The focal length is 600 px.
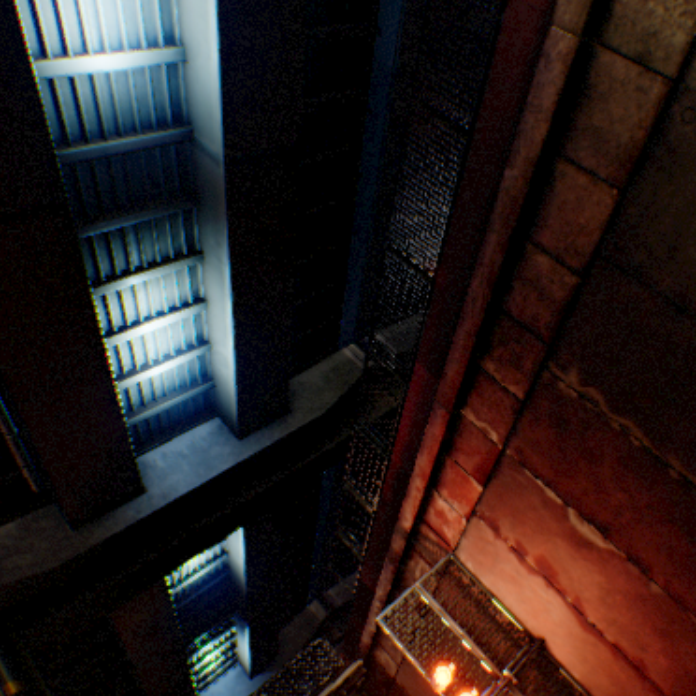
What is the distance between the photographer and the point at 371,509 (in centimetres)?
1499

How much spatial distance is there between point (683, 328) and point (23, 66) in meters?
10.8

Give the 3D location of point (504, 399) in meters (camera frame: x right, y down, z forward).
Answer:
(2.49, 0.82, 9.11)

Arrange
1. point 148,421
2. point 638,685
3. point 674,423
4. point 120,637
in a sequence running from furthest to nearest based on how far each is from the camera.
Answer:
point 120,637
point 148,421
point 638,685
point 674,423

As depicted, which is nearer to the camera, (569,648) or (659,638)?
(659,638)

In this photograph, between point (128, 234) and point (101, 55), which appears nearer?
point (101, 55)

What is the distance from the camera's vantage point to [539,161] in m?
6.84

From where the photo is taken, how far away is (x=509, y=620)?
11.4 m

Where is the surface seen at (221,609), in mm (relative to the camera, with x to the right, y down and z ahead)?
(-6466, 13968, 32949)

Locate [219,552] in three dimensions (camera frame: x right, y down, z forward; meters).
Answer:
(-5.83, 9.75, 29.35)

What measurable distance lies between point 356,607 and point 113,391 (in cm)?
956

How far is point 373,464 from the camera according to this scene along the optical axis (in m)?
35.7

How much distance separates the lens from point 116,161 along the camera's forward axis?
14462 mm

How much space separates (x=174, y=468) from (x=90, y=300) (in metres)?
7.99

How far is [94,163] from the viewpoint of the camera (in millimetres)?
14038

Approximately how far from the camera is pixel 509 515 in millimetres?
10254

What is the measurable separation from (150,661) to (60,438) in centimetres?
1666

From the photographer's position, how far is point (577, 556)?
928 cm

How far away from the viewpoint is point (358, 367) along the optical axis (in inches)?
962

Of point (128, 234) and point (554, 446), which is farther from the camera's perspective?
point (128, 234)

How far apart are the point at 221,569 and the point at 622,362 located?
90.4 feet

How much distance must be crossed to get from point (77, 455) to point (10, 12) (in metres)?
10.7

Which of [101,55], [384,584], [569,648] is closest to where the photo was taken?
[569,648]
